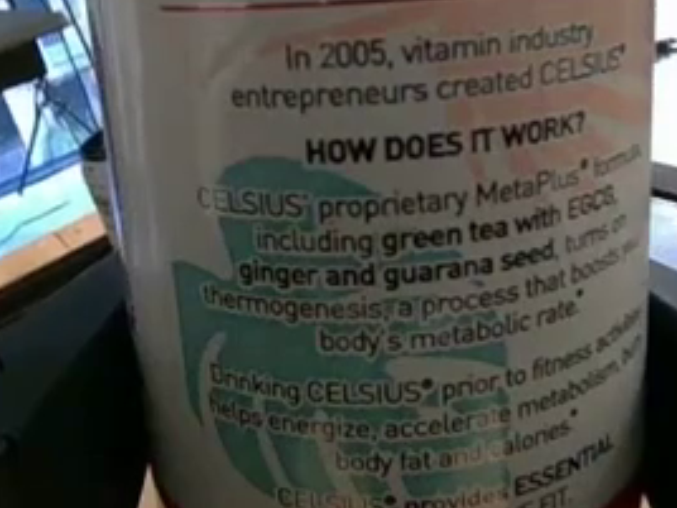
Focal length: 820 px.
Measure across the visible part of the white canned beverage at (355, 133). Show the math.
Actual span ≈ 5.2 cm
Edge pixels: (112, 133), (647, 133)
Span in the image = 647 − 112 = 535 px
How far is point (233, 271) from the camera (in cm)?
7.4
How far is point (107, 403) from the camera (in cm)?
7.8
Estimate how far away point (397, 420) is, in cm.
7.3
